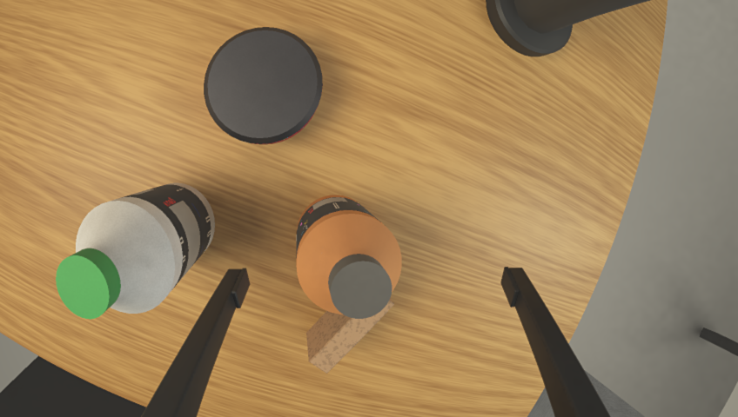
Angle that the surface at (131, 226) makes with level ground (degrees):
57°
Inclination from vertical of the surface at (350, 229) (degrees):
35°
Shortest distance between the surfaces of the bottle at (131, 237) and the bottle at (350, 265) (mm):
66mm
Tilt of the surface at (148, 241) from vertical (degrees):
33°
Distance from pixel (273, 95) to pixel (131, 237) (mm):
135mm
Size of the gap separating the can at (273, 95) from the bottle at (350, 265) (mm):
52mm
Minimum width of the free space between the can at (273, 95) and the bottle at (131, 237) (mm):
52mm
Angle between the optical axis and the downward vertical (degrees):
14°
